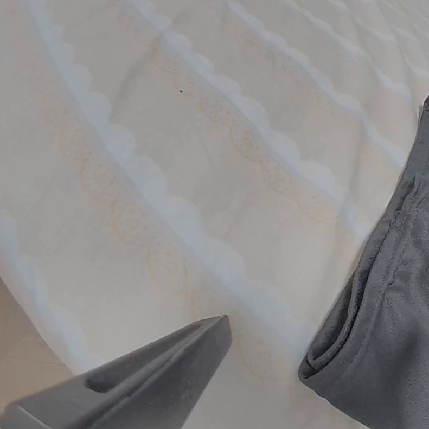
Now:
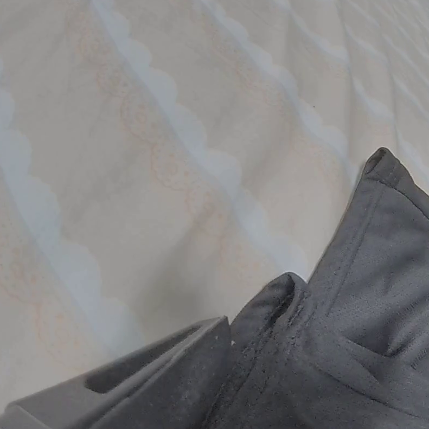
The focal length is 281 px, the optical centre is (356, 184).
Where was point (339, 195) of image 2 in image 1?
[411, 120]
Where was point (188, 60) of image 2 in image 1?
[306, 43]
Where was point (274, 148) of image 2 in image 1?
[369, 93]
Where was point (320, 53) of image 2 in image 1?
[377, 38]
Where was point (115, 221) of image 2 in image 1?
[299, 122]
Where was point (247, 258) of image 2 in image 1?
[371, 146]
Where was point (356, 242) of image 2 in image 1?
[428, 144]
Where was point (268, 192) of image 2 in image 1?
[373, 115]
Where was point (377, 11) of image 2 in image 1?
[404, 6]
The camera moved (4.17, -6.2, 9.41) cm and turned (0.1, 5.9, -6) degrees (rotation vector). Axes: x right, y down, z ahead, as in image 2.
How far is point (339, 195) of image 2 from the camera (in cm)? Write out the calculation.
Same point in image 1: (411, 120)
Lens distortion: small
With the camera's turn undone = (411, 120) rotated by (-0.1, -5.9, 6) degrees = (388, 126)
Parallax in y = 126 − 195 = -69 px
Pixels from centre = 126 − 184 = -58 px
Depth = (focal length × move down − pixels from centre × move ahead) / parallax = (281 × (-6.2) − (-58) × 9.41) / (-69) = (-1742.2 − (-545.78)) / (-69) = -1196.42 / (-69) = 17.3 cm
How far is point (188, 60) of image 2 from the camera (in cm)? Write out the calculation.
Same point in image 1: (306, 43)
Lens distortion: too large to triangulate
Depth by eye ≈ 14.3 cm
